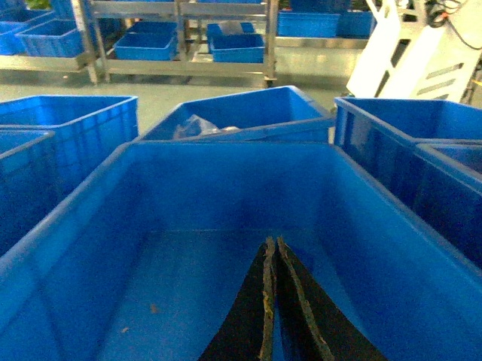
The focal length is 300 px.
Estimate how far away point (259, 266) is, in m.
0.084
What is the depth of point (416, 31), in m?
1.406
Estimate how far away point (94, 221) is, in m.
0.320
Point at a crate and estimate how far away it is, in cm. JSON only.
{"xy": [282, 113], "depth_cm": 89.2}
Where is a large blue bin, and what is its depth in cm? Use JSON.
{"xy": [134, 267], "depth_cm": 44.0}
